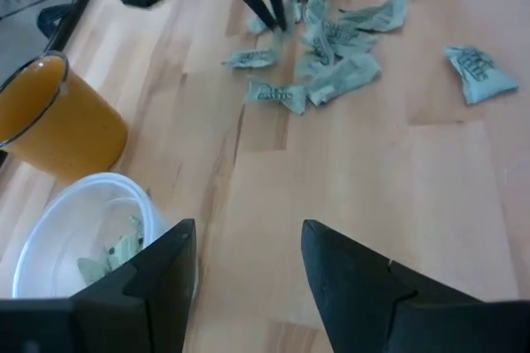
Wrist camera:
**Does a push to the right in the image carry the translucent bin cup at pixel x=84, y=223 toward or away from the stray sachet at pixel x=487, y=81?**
toward

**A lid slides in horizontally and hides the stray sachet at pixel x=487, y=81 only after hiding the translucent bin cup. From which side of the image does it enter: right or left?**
left

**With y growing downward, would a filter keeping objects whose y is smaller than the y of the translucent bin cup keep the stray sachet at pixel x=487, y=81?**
yes

